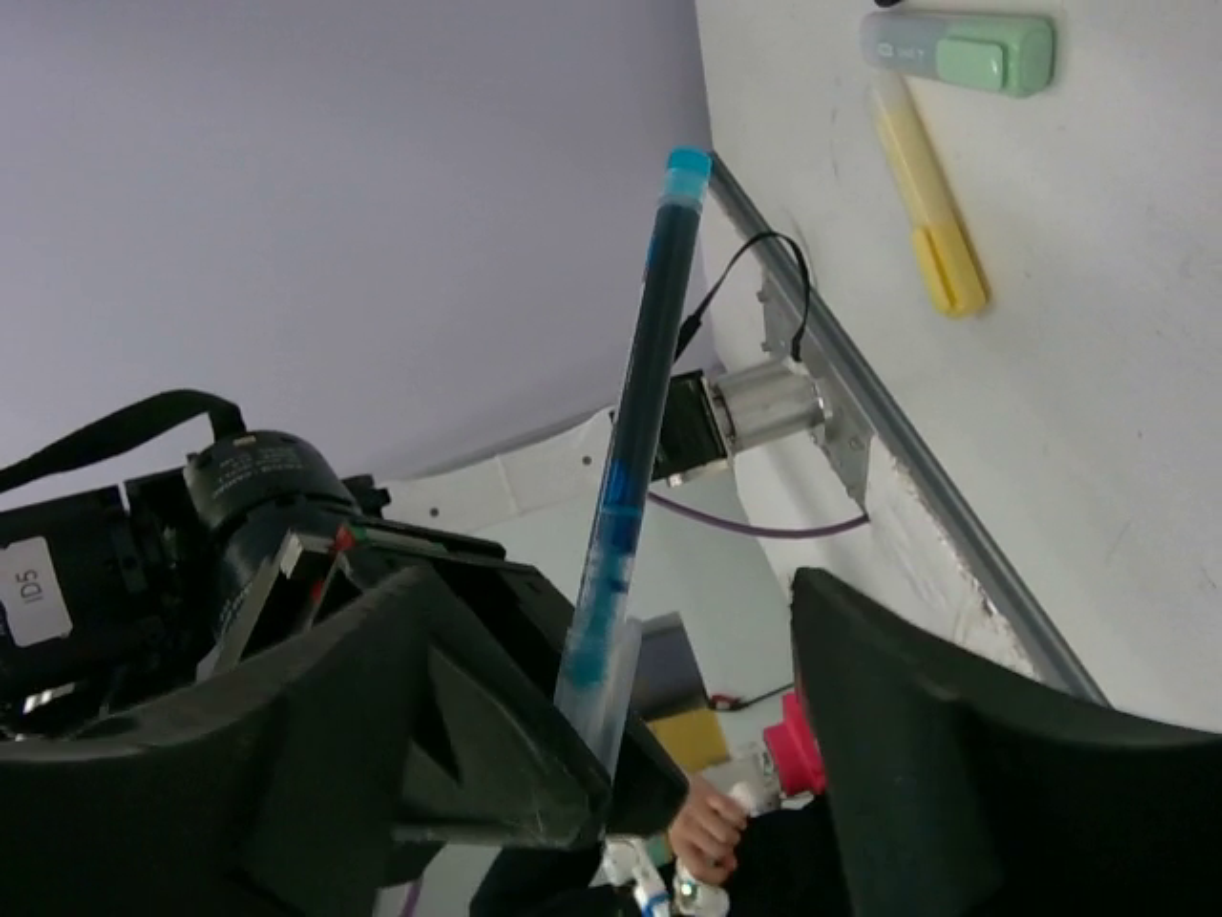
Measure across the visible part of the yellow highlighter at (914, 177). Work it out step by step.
True span ≈ 12.2 cm
Endpoints: (876, 74), (966, 314)
Span in the image = √((966 − 876)² + (314 − 74)²) = 256 px
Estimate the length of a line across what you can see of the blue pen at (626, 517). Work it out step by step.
True span ≈ 12.0 cm
Endpoints: (584, 738), (696, 150)
Span in the image = √((696 − 584)² + (738 − 150)²) = 599 px
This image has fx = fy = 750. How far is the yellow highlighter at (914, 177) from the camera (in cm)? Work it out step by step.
Distance = focal length × true span / span in the image = 750 × 12.2 / 256 = 35.7 cm
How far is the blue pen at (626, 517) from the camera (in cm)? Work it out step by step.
Distance = focal length × true span / span in the image = 750 × 12.0 / 599 = 15.0 cm
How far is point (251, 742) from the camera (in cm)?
7.5
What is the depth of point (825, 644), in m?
0.124
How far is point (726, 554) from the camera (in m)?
2.787
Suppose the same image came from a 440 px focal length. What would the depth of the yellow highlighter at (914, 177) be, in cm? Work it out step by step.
Distance = focal length × true span / span in the image = 440 × 12.2 / 256 = 21.0 cm
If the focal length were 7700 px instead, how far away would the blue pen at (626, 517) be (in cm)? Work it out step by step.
Distance = focal length × true span / span in the image = 7700 × 12.0 / 599 = 154.3 cm
